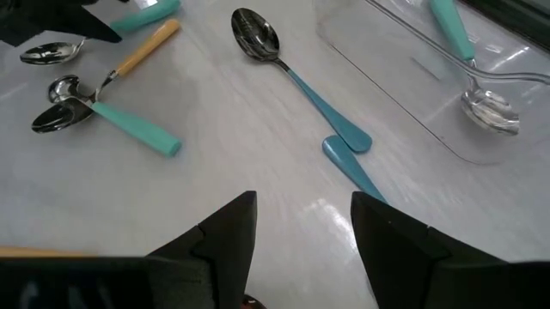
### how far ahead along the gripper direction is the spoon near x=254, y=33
~22.2 centimeters.

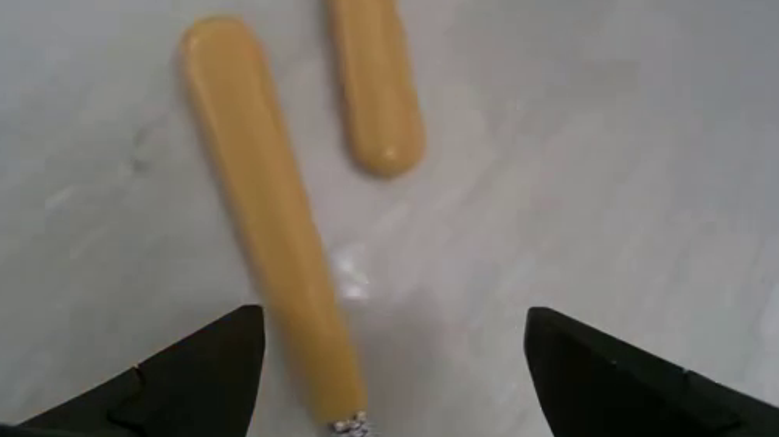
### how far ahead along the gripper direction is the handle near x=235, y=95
~2.3 centimeters.

